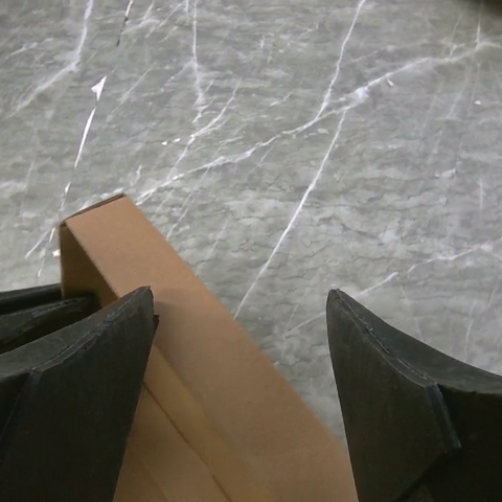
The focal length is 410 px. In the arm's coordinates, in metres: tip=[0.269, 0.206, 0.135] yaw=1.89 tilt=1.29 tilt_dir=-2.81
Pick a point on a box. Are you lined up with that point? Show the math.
Box: pixel (222, 433)
Where the gripper would land, going straight down: (255, 357)
Gap right in the image ≈ -0.005 m
Gap up in the image ≈ -0.045 m
Image right, in the arm's axes = (cos(yaw), sin(yaw)) = (cos(1.89), sin(1.89)) = (-0.314, 0.949)
Image up, in the arm's axes = (-sin(yaw), cos(yaw)) = (-0.949, -0.314)
Move = gap right × image right + gap up × image up = -0.005 × (-0.314, 0.949) + (-0.045) × (-0.949, -0.314) = (0.044, 0.009) m
Goal = tip + move = (0.269, 0.206) + (0.044, 0.009) = (0.313, 0.215) m
Length of the move = √(0.044² + 0.009²) = 0.045 m
Lined up (within 0.02 m)? 0.045 ≥ 0.02, so no
